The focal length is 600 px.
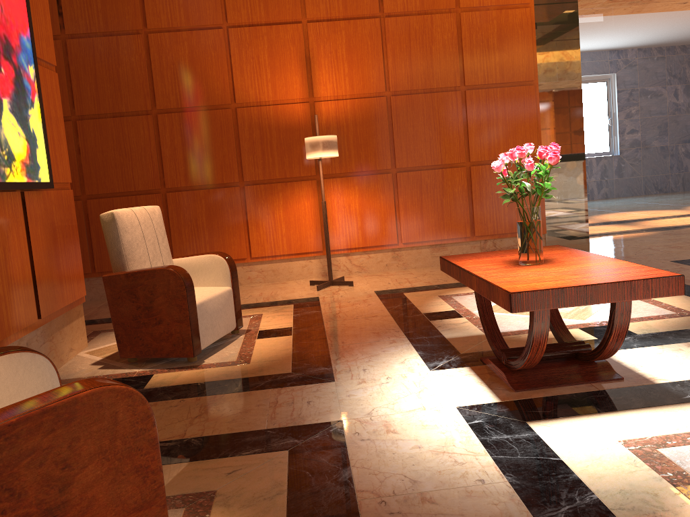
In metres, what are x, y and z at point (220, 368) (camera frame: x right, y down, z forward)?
(-0.73, 0.78, 3.48)

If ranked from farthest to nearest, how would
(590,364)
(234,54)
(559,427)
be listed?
(234,54) → (590,364) → (559,427)

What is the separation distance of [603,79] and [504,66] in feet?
30.4

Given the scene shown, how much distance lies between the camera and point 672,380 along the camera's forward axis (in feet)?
8.89

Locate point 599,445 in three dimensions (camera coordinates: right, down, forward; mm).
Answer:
(918, 763, 2154)

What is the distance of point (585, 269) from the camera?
2696 millimetres

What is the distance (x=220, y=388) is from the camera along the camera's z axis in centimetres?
312

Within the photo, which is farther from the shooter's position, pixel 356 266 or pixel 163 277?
pixel 356 266

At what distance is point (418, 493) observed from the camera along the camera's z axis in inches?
76.5

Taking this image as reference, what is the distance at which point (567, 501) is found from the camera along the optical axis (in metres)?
1.82

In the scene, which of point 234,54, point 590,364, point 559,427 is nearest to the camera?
point 559,427

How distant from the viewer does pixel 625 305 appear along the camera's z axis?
8.35ft

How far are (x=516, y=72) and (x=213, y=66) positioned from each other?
3157mm

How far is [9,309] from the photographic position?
10.3ft

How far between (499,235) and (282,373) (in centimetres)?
385

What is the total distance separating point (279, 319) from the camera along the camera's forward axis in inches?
181

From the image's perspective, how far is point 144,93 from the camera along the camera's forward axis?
19.8 feet

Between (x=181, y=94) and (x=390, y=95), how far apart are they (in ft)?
7.04

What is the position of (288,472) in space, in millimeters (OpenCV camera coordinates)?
(-206, 861, 2162)

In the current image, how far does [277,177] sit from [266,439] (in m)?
4.04

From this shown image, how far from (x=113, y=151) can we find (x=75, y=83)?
75 cm

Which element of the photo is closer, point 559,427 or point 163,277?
point 559,427

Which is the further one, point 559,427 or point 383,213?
point 383,213
